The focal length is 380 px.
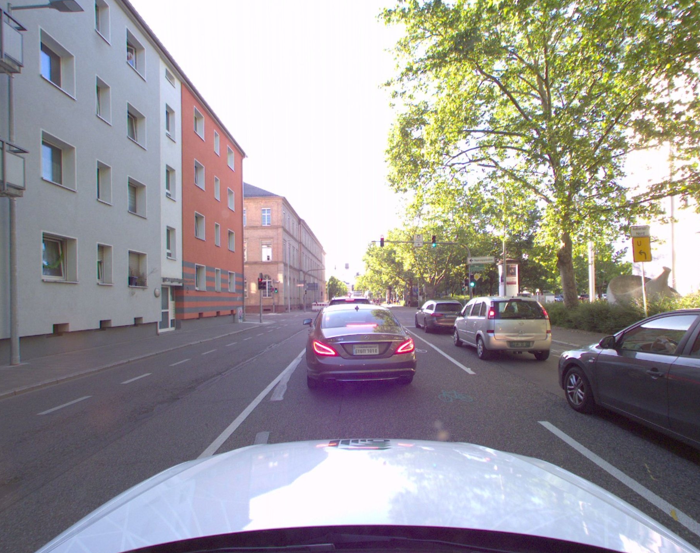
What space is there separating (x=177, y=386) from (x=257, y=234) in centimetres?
3955

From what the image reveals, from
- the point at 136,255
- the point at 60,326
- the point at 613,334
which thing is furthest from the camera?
the point at 136,255

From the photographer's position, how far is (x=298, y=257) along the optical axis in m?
56.9

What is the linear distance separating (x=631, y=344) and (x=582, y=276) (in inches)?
2365

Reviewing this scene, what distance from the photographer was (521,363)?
858cm

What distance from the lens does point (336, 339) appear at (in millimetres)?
5715

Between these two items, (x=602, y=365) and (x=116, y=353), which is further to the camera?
(x=116, y=353)

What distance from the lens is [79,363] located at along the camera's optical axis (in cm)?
952

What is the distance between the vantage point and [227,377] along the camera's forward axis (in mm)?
7721

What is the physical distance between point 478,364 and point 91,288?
11.9m

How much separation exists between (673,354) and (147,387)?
781cm

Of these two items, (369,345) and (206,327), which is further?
(206,327)

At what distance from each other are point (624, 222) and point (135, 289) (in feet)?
74.5

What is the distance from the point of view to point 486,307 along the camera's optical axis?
31.1 feet

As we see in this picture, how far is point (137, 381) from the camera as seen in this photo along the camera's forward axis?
7593mm

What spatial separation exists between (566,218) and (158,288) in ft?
59.3

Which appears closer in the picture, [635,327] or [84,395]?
[635,327]

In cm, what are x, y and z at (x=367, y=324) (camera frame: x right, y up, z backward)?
(27, -79, -625)

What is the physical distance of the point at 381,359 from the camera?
18.6ft

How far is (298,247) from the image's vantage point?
5656 cm

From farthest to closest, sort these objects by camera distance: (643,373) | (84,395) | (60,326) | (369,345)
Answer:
(60,326)
(84,395)
(369,345)
(643,373)

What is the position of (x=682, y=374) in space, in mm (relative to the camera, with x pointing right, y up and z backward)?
(3018, -887, -3363)

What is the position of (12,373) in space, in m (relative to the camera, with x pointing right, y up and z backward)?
(-7.43, -2.12, -8.24)
